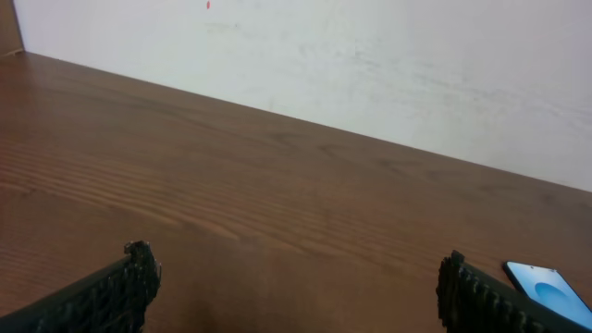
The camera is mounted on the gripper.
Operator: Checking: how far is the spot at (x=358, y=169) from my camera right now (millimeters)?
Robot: 498 mm.
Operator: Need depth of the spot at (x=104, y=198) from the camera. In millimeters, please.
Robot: 314 mm.
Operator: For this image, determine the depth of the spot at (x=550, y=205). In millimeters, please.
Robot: 562 mm.
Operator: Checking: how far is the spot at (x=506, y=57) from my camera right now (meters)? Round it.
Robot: 0.53 m.
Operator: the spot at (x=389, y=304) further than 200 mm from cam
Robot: Yep.
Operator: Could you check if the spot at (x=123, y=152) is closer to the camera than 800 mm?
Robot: Yep.
